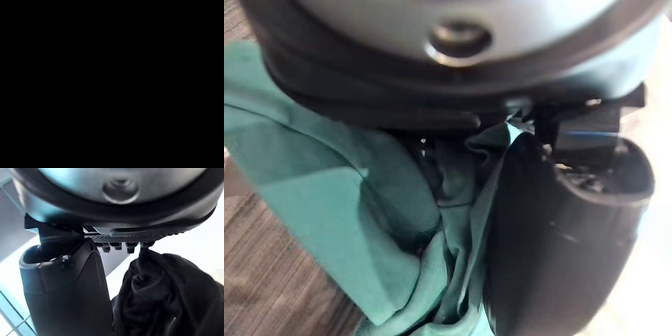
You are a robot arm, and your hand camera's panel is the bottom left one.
Q1. Looking at this photo, is pixel (99, 306) farther from the camera than pixel (136, 191)?
A1. yes

Q2. What distance is pixel (202, 221) from the camera at in inches?
A2. 2.6 in

Q3. Where along the depth axis is pixel (26, 223), counting from the camera in inches?
A3. 2.5 in

Q4. Looking at this photo, what's the depth of pixel (201, 180) in inches?
A4. 1.8 in

Q5. I'd like the distance from the camera to pixel (136, 220). I need it in inches.
A5. 2.1 in

Q6. is the camera less than 1.1 in away from pixel (33, 224)
A6. no

Q7. For the log: distance between pixel (202, 221) and pixel (26, 223) in inches?
A7. 4.2 in

